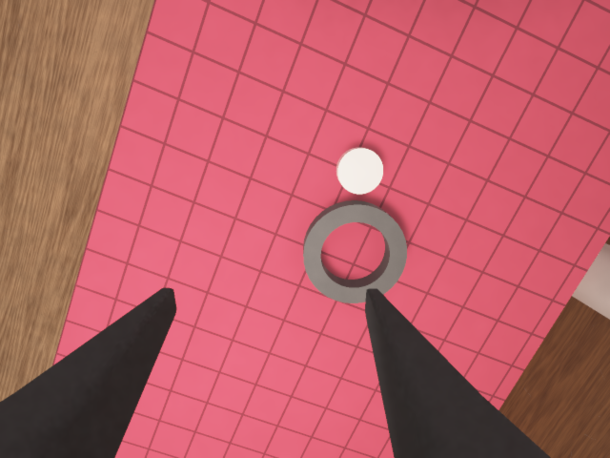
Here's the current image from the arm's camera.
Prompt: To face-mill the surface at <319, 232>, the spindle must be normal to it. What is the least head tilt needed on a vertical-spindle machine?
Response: approximately 0 degrees

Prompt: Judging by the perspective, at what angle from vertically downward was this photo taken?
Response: approximately 15 degrees

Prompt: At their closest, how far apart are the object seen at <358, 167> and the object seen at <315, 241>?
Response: approximately 1.0 centimeters

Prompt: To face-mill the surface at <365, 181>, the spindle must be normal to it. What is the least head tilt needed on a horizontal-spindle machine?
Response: approximately 90 degrees

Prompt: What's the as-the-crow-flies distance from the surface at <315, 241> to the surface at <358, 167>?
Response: approximately 9.2 centimeters

